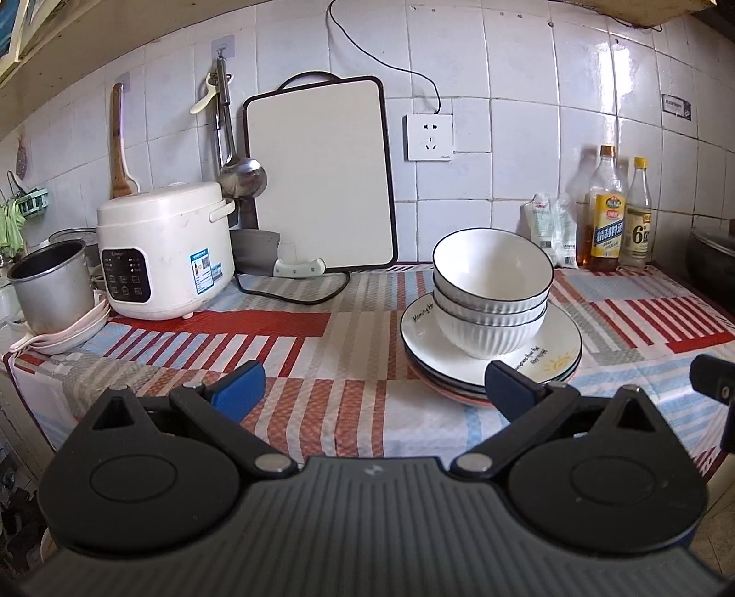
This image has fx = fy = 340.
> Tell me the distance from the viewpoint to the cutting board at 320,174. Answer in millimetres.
611 millimetres.
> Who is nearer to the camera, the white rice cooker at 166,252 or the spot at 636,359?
The spot at 636,359.
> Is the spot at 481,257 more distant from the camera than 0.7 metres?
No.
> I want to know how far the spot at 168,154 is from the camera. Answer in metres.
0.638 metres.
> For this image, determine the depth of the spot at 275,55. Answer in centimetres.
55.1 centimetres.
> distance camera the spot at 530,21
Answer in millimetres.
478 millimetres.
